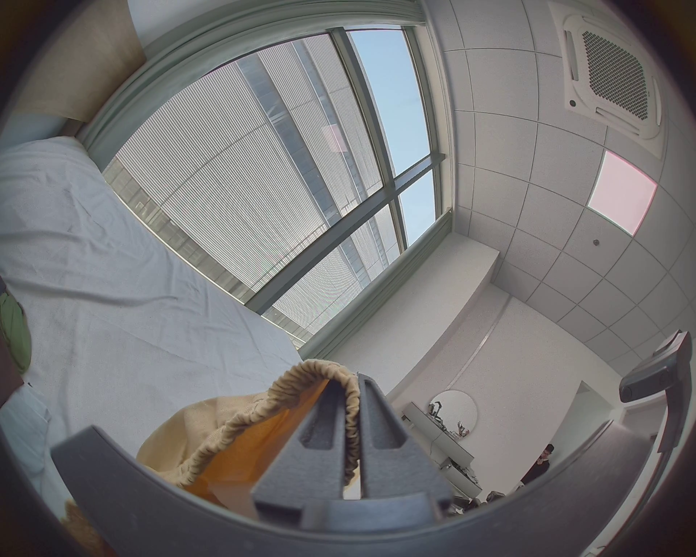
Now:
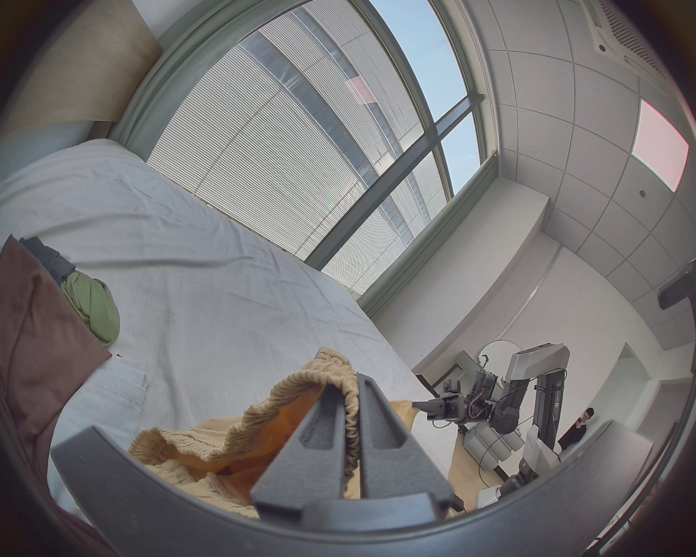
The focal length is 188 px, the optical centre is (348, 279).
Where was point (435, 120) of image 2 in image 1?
[394, 175]
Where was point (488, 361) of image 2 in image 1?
[442, 407]
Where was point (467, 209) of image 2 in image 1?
[419, 262]
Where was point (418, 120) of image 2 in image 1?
[379, 174]
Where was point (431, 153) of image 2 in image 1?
[387, 206]
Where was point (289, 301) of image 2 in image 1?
[207, 351]
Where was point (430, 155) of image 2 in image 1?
[387, 208]
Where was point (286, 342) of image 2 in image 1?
[191, 400]
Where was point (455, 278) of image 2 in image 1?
[403, 329]
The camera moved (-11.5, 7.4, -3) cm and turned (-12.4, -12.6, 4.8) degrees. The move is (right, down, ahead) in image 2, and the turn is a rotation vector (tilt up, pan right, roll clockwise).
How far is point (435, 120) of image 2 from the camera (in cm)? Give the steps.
Match in image 1: (394, 175)
Lens distortion: too large to triangulate
Depth ≈ 136.2 cm
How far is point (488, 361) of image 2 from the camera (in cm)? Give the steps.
Match in image 1: (442, 407)
Lens distortion: too large to triangulate
Depth ≈ 201.4 cm
